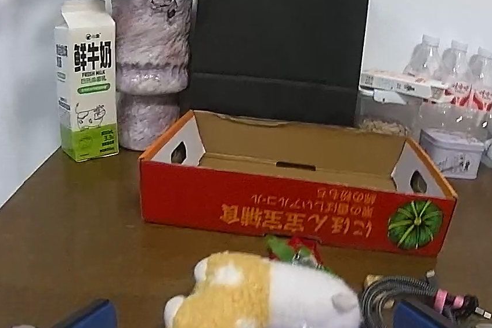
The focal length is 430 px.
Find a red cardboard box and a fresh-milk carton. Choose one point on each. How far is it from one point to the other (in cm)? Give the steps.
Red cardboard box: at (343, 187), depth ≈ 41.6 cm
Fresh-milk carton: at (84, 40), depth ≈ 54.3 cm
Offset in the image plane ≈ 38.3 cm
Depth offset = 54.3 − 41.6 = 12.7 cm
Distance = √(offset in the image plane² + depth offset²) = √(38.3² + 12.7²) = 40.4 cm
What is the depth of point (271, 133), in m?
0.64
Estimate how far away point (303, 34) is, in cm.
60.7
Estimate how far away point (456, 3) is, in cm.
69.8
